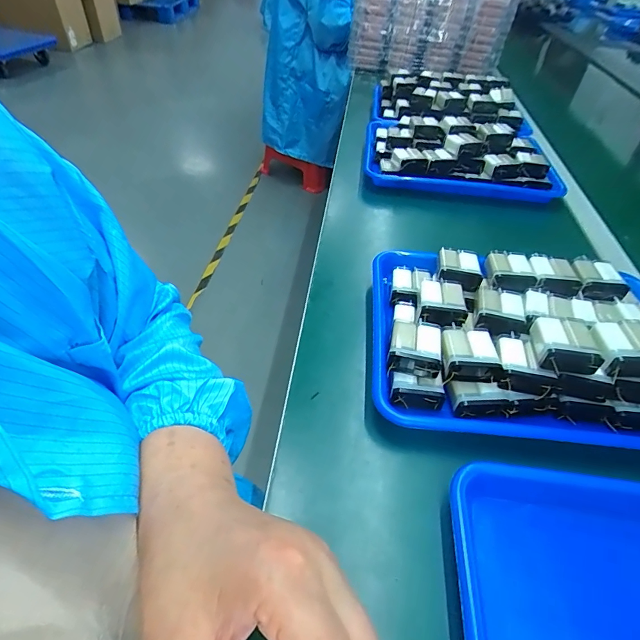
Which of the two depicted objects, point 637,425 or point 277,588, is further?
point 637,425

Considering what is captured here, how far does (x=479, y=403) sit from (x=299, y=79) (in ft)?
6.812

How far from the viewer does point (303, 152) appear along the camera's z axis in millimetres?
2181

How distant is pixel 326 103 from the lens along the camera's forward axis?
2006 mm

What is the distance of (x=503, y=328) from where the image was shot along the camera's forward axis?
0.410m

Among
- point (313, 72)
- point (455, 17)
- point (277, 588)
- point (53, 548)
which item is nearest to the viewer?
point (277, 588)

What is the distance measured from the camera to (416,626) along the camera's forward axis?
277 millimetres

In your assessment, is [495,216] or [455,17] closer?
[495,216]

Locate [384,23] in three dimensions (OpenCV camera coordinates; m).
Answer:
(0.183, -0.841, 1.138)

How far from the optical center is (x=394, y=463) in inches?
13.74

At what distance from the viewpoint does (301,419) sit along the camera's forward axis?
0.365 metres

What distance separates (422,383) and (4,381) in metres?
0.308

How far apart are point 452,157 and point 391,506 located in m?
0.590

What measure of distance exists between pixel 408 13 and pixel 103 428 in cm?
137.7

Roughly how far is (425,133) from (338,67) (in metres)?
1.372

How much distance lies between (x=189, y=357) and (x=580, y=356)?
0.330 meters

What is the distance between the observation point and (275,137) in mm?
2159

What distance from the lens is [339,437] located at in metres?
0.355

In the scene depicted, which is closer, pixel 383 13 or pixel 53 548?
pixel 53 548

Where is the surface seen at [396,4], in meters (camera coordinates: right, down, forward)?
(0.212, -0.871, 1.106)

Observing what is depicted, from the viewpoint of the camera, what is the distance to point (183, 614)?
15.1 cm

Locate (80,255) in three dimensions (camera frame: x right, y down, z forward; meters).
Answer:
(-0.127, -0.034, 0.212)

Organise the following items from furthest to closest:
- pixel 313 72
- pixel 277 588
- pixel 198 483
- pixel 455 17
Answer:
pixel 313 72 → pixel 455 17 → pixel 198 483 → pixel 277 588
